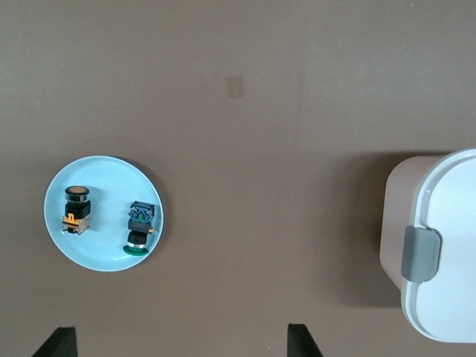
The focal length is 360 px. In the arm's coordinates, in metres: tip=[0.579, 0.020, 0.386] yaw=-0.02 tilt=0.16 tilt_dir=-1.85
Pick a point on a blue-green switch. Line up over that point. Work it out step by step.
Blue-green switch: at (140, 225)
Going straight down, the gripper lands at: (210, 177)
Offset right in the picture ≈ -0.106 m
Offset up in the picture ≈ -0.067 m
Picture right, in the arm's axes = (cos(yaw), sin(yaw)) = (cos(-0.02), sin(-0.02)) = (1.000, -0.020)
Picture up, in the arm's axes = (-sin(yaw), cos(yaw)) = (0.020, 1.000)
Move = offset right × picture right + offset up × picture up = -0.106 × (1.000, -0.020) + (-0.067) × (0.020, 1.000) = (-0.107, -0.065) m
New position = tip + move = (0.579, 0.020) + (-0.107, -0.065) = (0.472, -0.045) m
Length of the move = √((-0.107)² + (-0.065)²) = 0.125 m
Lined up before moving (within 0.02 m)? 0.125 ≥ 0.02, so no
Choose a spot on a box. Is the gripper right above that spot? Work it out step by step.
Box: at (452, 248)
Going straight down, the gripper lands at: (210, 177)
Offset right in the picture ≈ 0.277 m
Offset up in the picture ≈ -0.057 m
Picture right, in the arm's axes = (cos(yaw), sin(yaw)) = (cos(-0.02), sin(-0.02)) = (1.000, -0.020)
Picture up, in the arm's axes = (-sin(yaw), cos(yaw)) = (0.020, 1.000)
Move = offset right × picture right + offset up × picture up = 0.277 × (1.000, -0.020) + (-0.057) × (0.020, 1.000) = (0.276, -0.063) m
New position = tip + move = (0.579, 0.020) + (0.276, -0.063) = (0.855, -0.043) m
Length of the move = √(0.276² + (-0.063)²) = 0.283 m
Lined up (within 0.02 m)? 0.283 ≥ 0.02, so no
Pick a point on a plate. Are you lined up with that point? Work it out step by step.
Plate: at (107, 182)
Going straight down, the gripper lands at: (210, 177)
Offset right in the picture ≈ -0.158 m
Offset up in the picture ≈ -0.005 m
Picture right, in the arm's axes = (cos(yaw), sin(yaw)) = (cos(-0.02), sin(-0.02)) = (1.000, -0.020)
Picture up, in the arm's axes = (-sin(yaw), cos(yaw)) = (0.020, 1.000)
Move = offset right × picture right + offset up × picture up = -0.158 × (1.000, -0.020) + (-0.005) × (0.020, 1.000) = (-0.158, -0.002) m
New position = tip + move = (0.579, 0.020) + (-0.158, -0.002) = (0.421, 0.018) m
Length of the move = √((-0.158)² + (-0.002)²) = 0.158 m
Lined up (within 0.02 m)? 0.158 ≥ 0.02, so no
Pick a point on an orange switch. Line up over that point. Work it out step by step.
Orange switch: at (75, 210)
Going straight down, the gripper lands at: (210, 177)
Offset right in the picture ≈ -0.197 m
Offset up in the picture ≈ -0.038 m
Picture right, in the arm's axes = (cos(yaw), sin(yaw)) = (cos(-0.02), sin(-0.02)) = (1.000, -0.020)
Picture up, in the arm's axes = (-sin(yaw), cos(yaw)) = (0.020, 1.000)
Move = offset right × picture right + offset up × picture up = -0.197 × (1.000, -0.020) + (-0.038) × (0.020, 1.000) = (-0.198, -0.034) m
New position = tip + move = (0.579, 0.020) + (-0.198, -0.034) = (0.381, -0.014) m
Length of the move = √((-0.198)² + (-0.034)²) = 0.201 m
Lined up before moving (within 0.02 m)? 0.201 ≥ 0.02, so no
